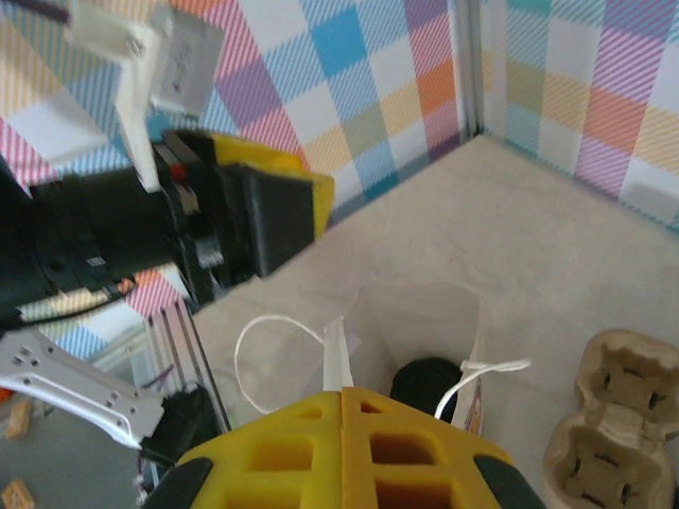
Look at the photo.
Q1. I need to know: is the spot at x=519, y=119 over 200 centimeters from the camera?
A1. no

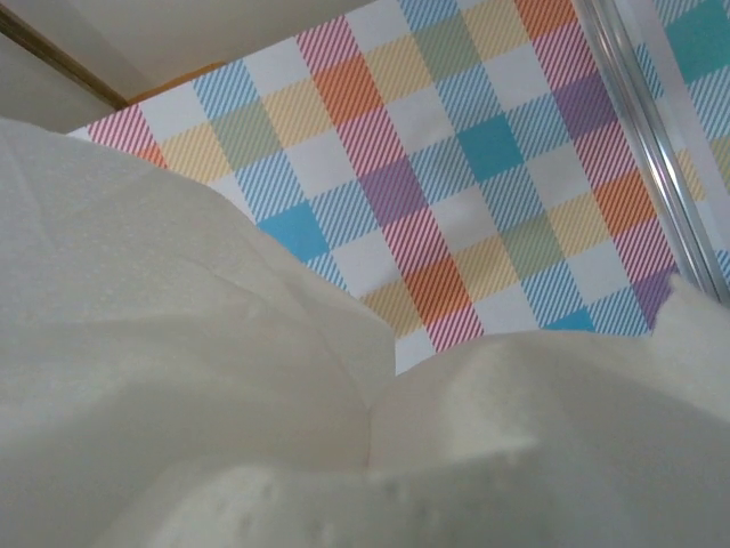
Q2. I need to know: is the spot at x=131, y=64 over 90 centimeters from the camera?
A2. yes

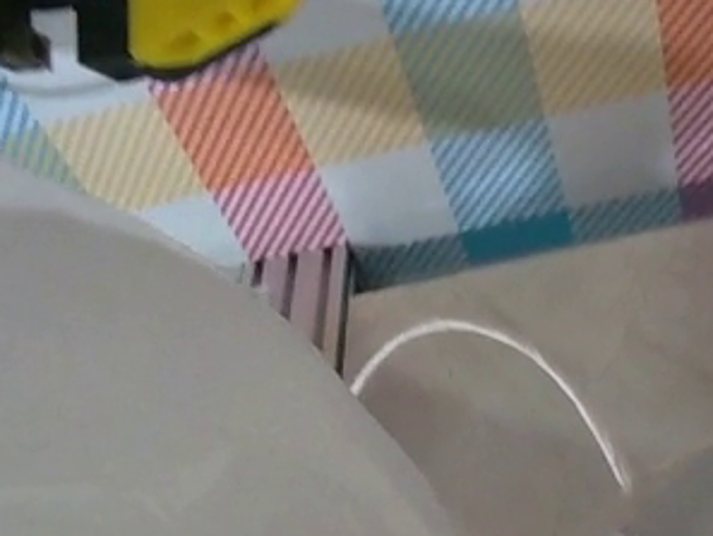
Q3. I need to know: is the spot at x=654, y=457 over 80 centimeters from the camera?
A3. no

